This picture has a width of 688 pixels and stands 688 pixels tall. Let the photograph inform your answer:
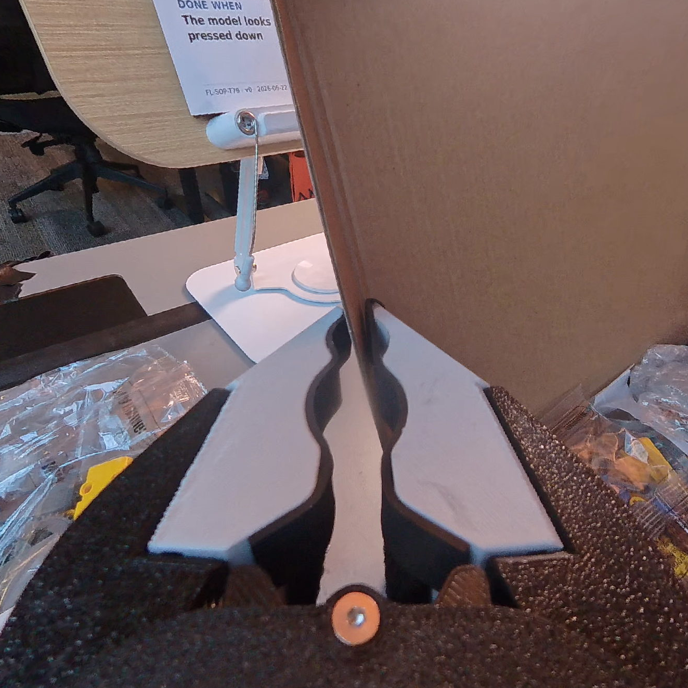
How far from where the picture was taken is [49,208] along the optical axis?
212.0 cm

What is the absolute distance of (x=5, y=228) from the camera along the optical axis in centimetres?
195.3

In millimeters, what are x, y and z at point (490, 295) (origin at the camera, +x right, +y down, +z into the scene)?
(71, -23, 195)

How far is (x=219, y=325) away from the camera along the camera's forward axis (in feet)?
1.170

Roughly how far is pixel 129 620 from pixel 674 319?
14.01 inches

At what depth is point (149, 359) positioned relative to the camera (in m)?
0.283

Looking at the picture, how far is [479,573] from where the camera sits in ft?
0.193

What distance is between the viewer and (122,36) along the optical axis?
211 mm

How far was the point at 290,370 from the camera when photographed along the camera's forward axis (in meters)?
0.104

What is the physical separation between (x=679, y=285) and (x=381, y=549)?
26.9cm

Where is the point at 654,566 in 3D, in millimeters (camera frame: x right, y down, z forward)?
(46, 33, 58)

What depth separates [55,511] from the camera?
0.697ft

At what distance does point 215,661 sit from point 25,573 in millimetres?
200

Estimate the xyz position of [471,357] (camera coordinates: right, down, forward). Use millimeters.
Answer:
(61, 7, 195)

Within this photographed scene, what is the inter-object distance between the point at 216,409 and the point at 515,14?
20.4 centimetres

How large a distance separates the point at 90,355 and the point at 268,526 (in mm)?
319

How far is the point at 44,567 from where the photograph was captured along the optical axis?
63 millimetres

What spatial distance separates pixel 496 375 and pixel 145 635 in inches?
7.24
